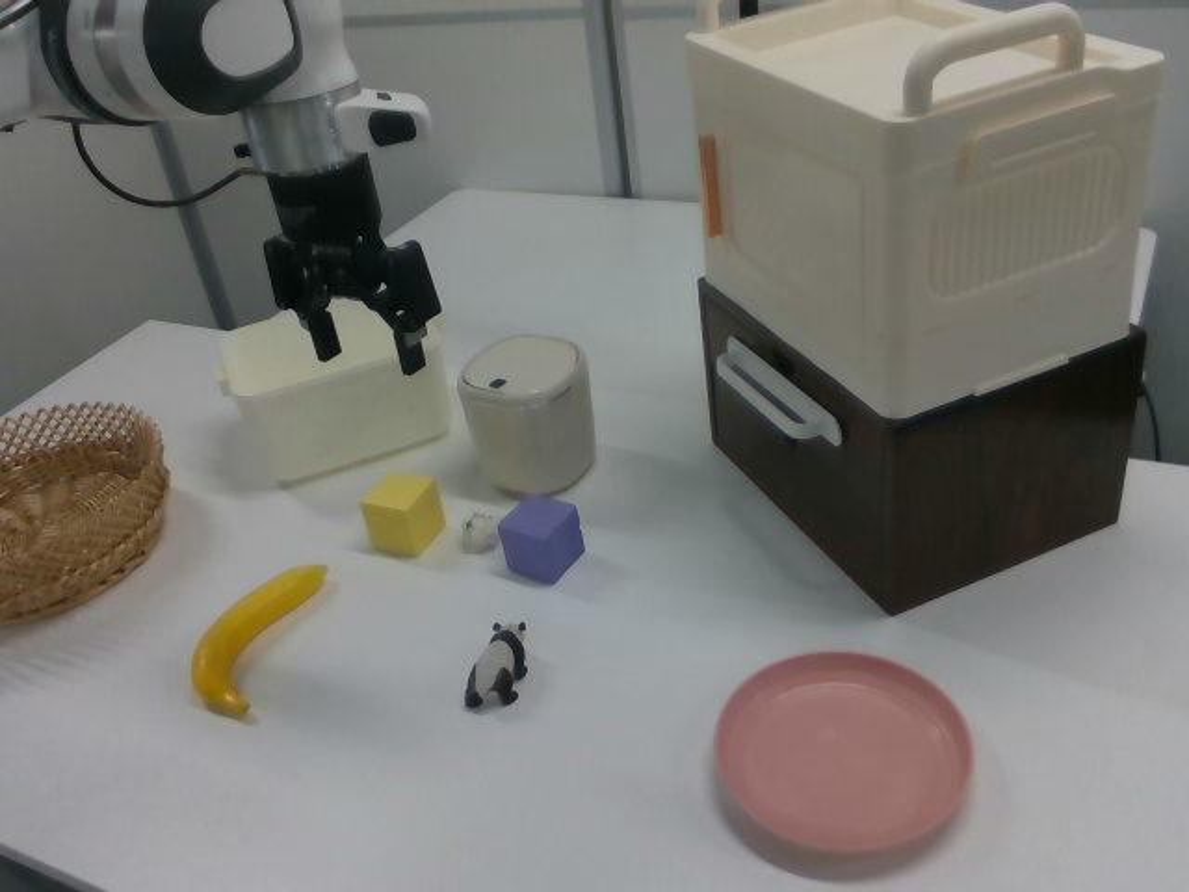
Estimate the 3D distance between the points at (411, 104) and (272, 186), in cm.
11.7
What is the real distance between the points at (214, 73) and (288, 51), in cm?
6.0
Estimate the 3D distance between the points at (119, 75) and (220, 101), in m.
0.059
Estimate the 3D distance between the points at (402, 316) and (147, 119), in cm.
22.0
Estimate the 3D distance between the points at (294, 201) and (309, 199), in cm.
1.2
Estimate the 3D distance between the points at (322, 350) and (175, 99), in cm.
27.0
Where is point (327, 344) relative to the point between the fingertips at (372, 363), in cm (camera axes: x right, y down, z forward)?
-3.9, -1.6, 1.5
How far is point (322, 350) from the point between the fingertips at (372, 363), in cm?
4.6
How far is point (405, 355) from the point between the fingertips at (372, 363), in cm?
5.3
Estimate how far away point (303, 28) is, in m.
0.748
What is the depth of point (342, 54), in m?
0.785
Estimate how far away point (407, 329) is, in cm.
85.4
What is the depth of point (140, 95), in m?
0.691
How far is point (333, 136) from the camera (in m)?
0.783
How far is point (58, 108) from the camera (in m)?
0.732
